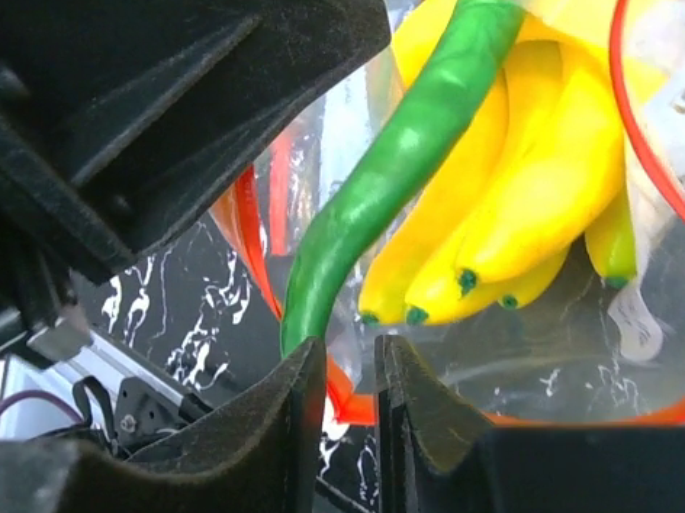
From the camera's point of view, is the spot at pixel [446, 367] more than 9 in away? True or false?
True.
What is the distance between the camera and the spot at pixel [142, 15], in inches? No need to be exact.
4 in.
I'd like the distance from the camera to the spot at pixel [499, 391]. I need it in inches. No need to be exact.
12 in.
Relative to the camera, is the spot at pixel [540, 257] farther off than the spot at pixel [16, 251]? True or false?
True.
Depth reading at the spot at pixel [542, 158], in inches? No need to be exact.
7 in.
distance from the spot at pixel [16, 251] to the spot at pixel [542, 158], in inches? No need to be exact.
5 in.
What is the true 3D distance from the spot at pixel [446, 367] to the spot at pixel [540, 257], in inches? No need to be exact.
7 in.
